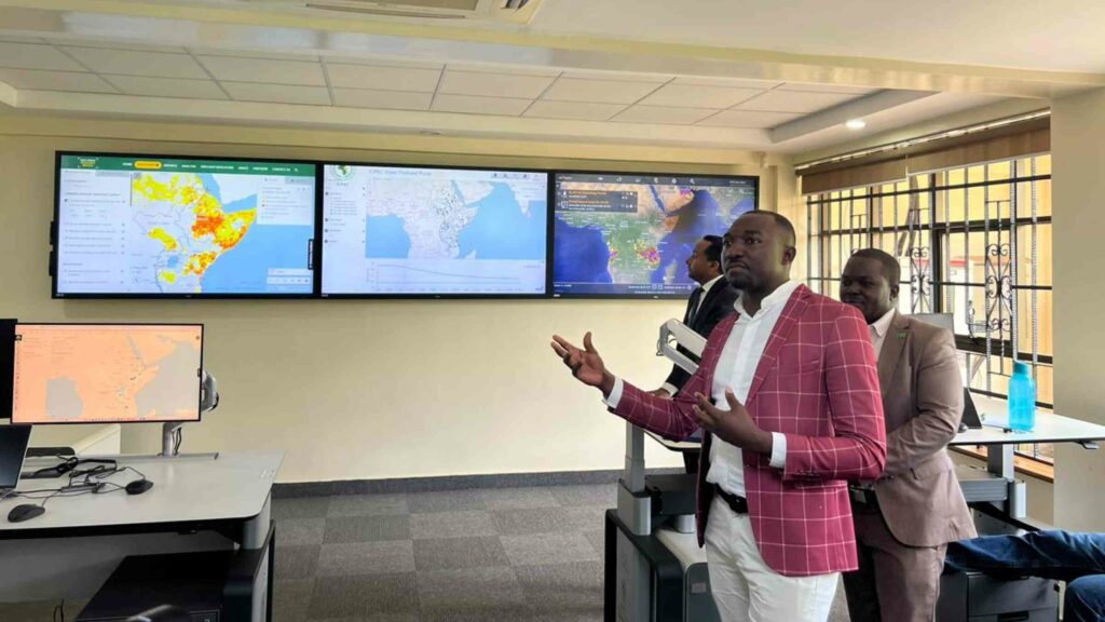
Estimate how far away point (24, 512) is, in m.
1.994
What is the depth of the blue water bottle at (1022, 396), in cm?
300.6
